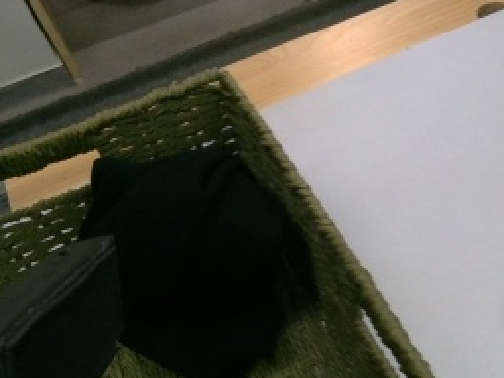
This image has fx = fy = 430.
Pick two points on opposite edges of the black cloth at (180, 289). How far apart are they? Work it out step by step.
Real span ≈ 11.9 cm
Edges: (177, 373), (187, 153)
Span in the image = √((187 − 177)² + (373 − 153)²) = 220 px
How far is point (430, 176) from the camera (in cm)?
34.8
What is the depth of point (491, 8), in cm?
48.4
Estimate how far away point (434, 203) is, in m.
0.335
